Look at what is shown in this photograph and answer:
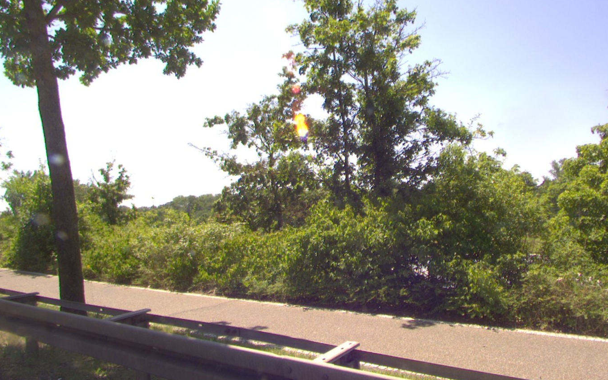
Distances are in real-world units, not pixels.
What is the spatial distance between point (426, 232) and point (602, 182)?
3.42 metres

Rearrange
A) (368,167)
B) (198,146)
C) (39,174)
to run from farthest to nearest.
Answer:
(198,146), (39,174), (368,167)

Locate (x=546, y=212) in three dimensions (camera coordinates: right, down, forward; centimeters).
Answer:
(336, 29, 592)

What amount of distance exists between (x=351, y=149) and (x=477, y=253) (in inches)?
130

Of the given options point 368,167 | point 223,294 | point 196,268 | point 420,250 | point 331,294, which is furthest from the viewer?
point 368,167

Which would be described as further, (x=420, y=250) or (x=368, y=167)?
(x=368, y=167)

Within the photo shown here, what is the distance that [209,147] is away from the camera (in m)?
17.0

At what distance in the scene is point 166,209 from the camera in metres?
12.7

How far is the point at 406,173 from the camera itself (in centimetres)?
927

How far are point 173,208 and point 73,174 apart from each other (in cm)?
528

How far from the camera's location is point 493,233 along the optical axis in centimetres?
613

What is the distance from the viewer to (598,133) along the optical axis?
843 cm

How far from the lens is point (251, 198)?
1544 centimetres

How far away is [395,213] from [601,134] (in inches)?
194

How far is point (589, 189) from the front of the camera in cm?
649

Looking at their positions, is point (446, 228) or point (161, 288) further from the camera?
point (161, 288)

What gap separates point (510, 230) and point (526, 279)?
29.9 inches

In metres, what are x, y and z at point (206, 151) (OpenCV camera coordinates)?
(-3.64, -1.38, 17.00)

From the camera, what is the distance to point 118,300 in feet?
27.1

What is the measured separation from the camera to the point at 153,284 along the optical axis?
9533 millimetres

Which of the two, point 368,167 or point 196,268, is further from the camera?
point 368,167

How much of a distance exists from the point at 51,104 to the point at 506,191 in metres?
6.13

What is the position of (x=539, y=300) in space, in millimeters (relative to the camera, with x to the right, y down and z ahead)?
(2850, 1274, 5096)
